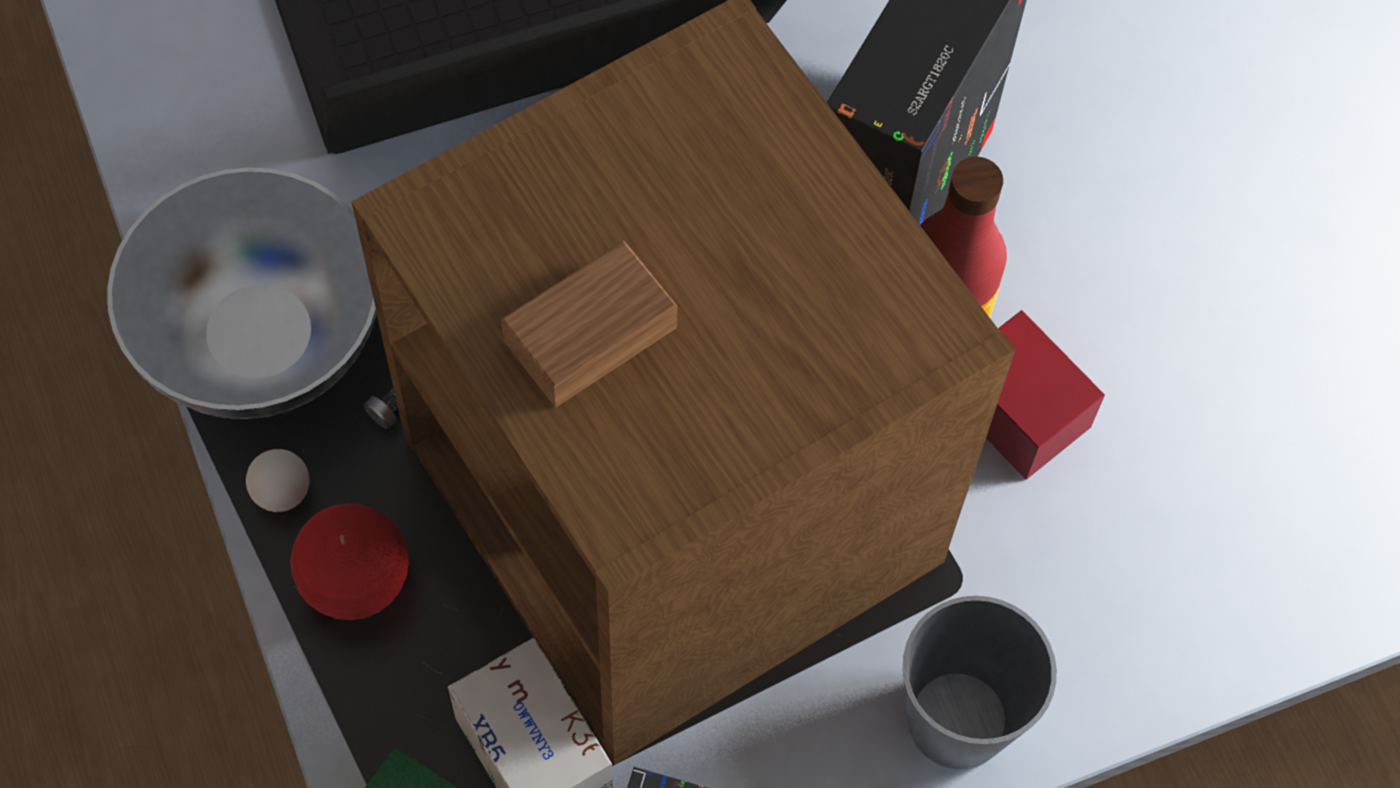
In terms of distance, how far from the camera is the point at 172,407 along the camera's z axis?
7.676ft

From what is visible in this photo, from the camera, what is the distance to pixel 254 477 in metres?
1.526

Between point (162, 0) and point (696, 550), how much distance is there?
2.332ft

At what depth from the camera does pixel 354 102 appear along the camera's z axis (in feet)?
4.904

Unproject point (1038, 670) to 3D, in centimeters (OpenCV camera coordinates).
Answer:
(20.1, 16.4, 143.8)

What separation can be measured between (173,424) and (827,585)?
107.7 centimetres

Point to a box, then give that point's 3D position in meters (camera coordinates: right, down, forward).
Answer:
(1040, 400), at (0.217, 0.004, 1.538)

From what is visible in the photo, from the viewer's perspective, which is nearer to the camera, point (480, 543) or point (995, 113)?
point (480, 543)

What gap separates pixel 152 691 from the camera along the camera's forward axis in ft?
7.297

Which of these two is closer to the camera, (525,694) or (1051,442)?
(525,694)

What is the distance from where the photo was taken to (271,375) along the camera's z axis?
158.9cm

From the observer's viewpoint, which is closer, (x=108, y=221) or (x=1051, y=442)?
(x=1051, y=442)

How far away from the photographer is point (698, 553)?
48.46 inches

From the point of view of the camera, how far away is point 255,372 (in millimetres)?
1589

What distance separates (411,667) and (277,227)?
12.36 inches

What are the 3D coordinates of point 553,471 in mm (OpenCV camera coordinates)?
(-74, 39, 1222)

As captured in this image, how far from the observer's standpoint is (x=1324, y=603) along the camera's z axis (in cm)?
154.6

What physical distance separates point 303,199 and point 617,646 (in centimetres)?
45.6

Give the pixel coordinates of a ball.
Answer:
[277, 480]
